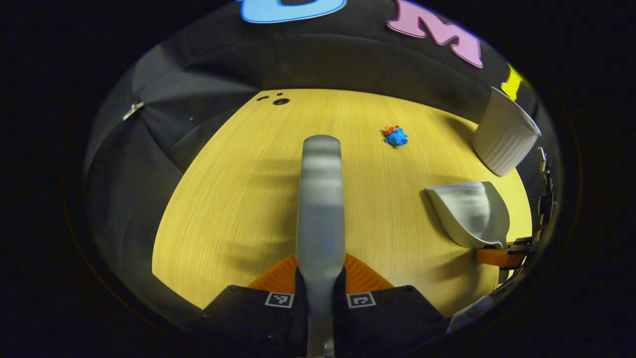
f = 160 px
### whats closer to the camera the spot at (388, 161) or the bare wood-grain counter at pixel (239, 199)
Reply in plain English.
In the comparison between the spot at (388, 161) and the bare wood-grain counter at pixel (239, 199), the closer to the camera is the bare wood-grain counter at pixel (239, 199).

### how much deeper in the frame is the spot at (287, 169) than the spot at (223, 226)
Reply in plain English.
Subtracting the depth of the spot at (223, 226) from that of the spot at (287, 169) gives 6.4 centimetres.

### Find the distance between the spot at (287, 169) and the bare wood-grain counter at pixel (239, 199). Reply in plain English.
The spot at (287, 169) and the bare wood-grain counter at pixel (239, 199) sit about 9.8 centimetres from each other.

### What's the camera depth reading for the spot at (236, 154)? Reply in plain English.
Measured from the camera, the spot at (236, 154) is 29.1 centimetres away.

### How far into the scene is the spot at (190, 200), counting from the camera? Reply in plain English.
The estimated depth of the spot at (190, 200) from the camera is 22.4 centimetres.

